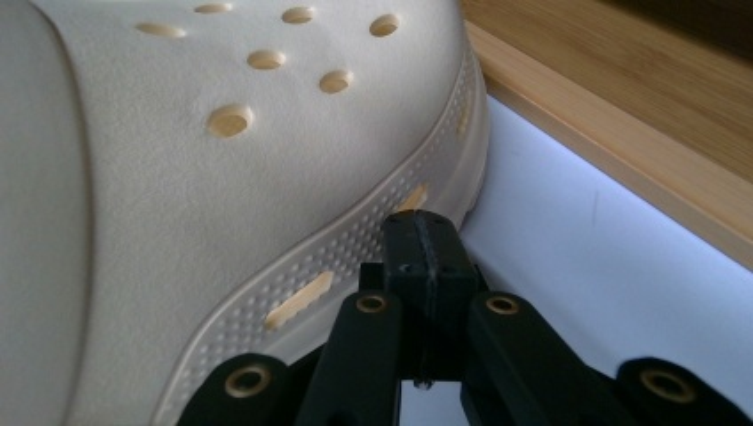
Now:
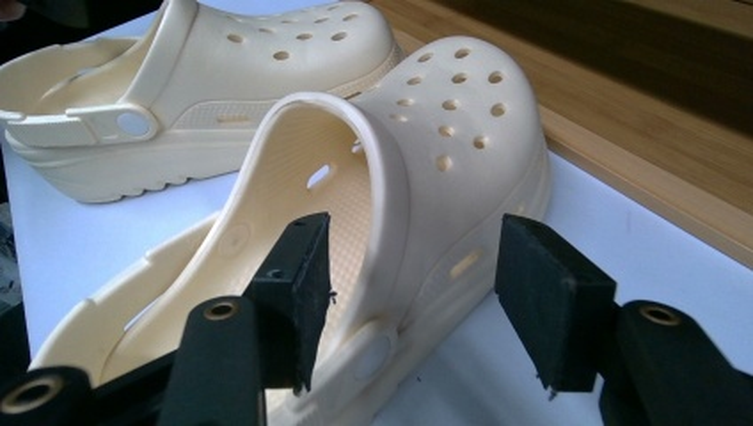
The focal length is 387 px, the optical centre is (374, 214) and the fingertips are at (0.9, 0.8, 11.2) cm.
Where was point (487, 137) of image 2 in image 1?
[353, 72]
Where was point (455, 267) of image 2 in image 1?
[280, 305]
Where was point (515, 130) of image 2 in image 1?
[412, 59]
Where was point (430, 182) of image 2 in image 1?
[174, 161]
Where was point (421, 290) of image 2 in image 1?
[190, 353]
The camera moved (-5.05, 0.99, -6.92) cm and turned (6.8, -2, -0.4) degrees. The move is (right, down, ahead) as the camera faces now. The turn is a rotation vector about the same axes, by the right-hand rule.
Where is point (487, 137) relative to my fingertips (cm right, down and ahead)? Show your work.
Same point in image 1: (353, 72)
Lens distortion: small
Without the rotation = (353, 72) rotated by (-6.8, 2, 0.4) degrees = (368, 122)
Parallax in x = 368 - 487 = -119 px
Pixels from centre = 368 - 374 = -6 px
Depth = (focal length * move right - pixels from centre * move ahead) / parallax = (387 * (-5.05) - (-6) * (-6.92)) / (-119) = (-1954.35 - 41.52) / (-119) = -1995.87 / (-119) = 16.8 cm
Right of the camera = (x - centre x) * depth / focal length = (487 - 374) * 16.8 / 387 = 4.9 cm
Down from the camera = (y - centre y) * depth / focal length = (137 - 214) * 16.8 / 387 = -3.3 cm
From the fingertips = (right, down, depth) - fingertips = (4.9, -3.3, 16.8) - (0.9, 0.8, 11.2) = (4.0, -4.1, 5.6) cm
Would the fingertips close on that exact spot? no
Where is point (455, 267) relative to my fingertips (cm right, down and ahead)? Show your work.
Same point in image 1: (280, 305)
Lens distortion: small
Without the rotation = (280, 305) rotated by (-6.8, 2, 0.4) degrees = (290, 354)
Parallax in x = 290 - 455 = -165 px
Pixels from centre = 290 - 374 = -84 px
Depth = (focal length * move right - pixels from centre * move ahead) / parallax = (387 * (-5.05) - (-84) * (-6.92)) / (-165) = (-1954.35 - 581.28) / (-165) = -2535.63 / (-165) = 15.4 cm
Right of the camera = (x - centre x) * depth / focal length = (455 - 374) * 15.4 / 387 = 3.2 cm
Down from the camera = (y - centre y) * depth / focal length = (267 - 214) * 15.4 / 387 = 2.1 cm
From the fingertips = (right, down, depth) - fingertips = (3.2, 2.1, 15.4) - (0.9, 0.8, 11.2) = (2.3, 1.3, 4.2) cm
Would the fingertips close on that exact spot? no
